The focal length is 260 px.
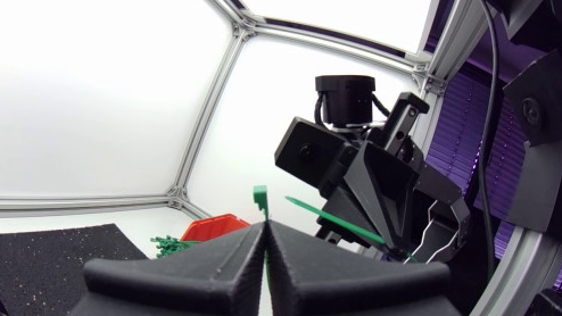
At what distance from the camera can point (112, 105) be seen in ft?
1.958

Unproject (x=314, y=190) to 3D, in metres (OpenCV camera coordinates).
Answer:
(0.108, 0.104, 0.819)

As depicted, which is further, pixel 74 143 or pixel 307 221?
pixel 307 221

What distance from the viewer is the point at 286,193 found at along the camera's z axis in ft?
2.790

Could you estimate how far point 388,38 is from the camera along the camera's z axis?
2.157 ft

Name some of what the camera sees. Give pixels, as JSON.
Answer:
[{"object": "red box", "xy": [214, 230]}]

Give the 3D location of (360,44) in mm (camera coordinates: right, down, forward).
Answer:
(267, -374, 772)

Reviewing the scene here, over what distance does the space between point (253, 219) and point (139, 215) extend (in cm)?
39.2

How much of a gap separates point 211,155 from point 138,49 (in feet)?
1.581

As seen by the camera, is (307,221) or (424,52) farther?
(307,221)

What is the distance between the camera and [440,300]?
36 mm

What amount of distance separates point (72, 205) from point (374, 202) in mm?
734

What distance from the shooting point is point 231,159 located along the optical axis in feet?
3.036

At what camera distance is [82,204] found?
556 mm

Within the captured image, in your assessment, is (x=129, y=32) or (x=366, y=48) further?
(x=366, y=48)

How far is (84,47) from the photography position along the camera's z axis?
449mm

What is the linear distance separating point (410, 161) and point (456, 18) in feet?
1.167

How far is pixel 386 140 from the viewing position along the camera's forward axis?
185mm
